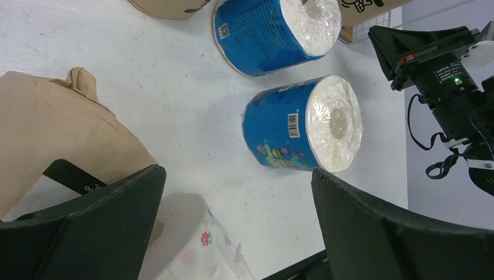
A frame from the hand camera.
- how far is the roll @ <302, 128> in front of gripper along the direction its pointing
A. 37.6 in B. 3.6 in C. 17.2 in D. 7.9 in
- B. 3.6 in
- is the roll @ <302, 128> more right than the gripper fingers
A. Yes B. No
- A. Yes
